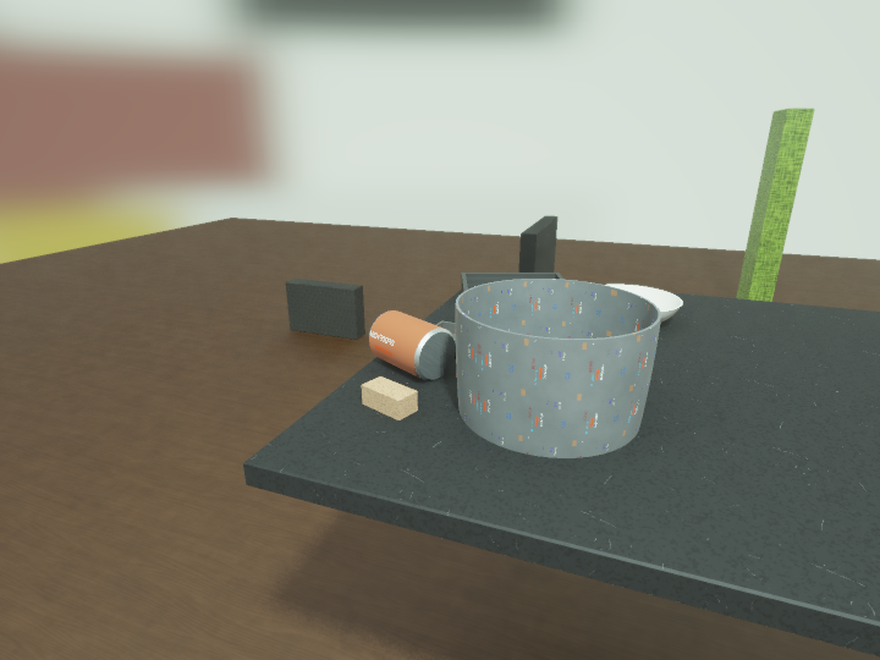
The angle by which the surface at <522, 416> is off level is 87 degrees.
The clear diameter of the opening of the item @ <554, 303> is 220 mm.
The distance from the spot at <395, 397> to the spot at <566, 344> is 217 mm.
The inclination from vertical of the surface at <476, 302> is 1 degree.
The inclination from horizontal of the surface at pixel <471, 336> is 89 degrees.
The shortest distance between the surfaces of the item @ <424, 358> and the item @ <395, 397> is 44 mm.
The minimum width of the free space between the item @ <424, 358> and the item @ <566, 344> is 36 mm.
